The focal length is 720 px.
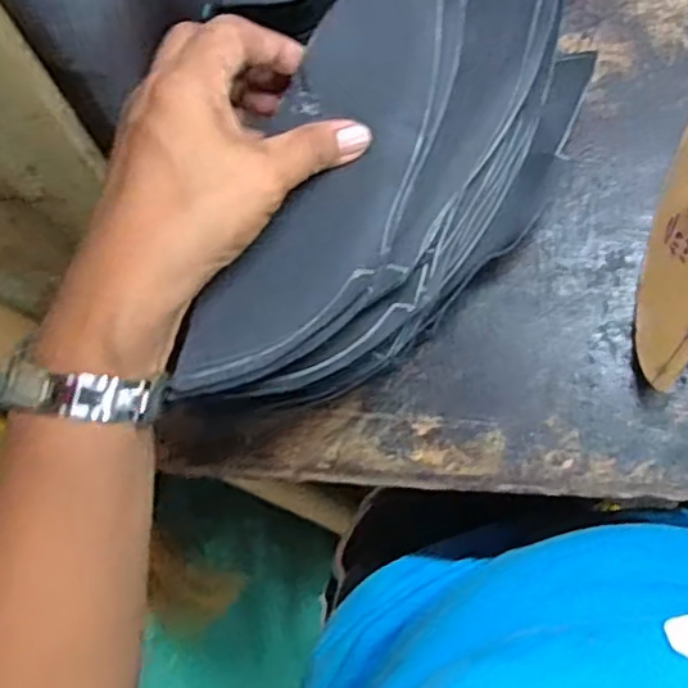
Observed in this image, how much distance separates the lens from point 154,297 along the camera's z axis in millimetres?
285

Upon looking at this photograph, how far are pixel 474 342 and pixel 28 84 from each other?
1.175ft

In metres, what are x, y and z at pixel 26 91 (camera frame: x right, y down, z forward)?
(-0.202, -0.176, 0.548)

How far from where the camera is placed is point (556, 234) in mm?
397

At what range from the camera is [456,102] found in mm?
335

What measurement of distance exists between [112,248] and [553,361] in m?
0.223

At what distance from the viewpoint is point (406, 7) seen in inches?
13.03

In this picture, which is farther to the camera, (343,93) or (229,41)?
(343,93)

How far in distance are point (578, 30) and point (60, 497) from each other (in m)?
0.369

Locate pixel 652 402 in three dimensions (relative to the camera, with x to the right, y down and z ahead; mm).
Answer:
(169, 32, 366)

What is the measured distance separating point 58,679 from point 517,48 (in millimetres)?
309

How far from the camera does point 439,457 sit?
388 mm

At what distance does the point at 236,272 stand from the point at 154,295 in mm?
48

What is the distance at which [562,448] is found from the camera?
37.3cm

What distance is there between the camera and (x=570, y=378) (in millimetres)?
380

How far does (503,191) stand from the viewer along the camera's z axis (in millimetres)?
364

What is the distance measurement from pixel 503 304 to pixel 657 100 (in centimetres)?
16.3

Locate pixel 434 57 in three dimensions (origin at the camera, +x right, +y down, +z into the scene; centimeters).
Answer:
(4.5, -13.8, 33.2)

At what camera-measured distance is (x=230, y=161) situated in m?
0.289
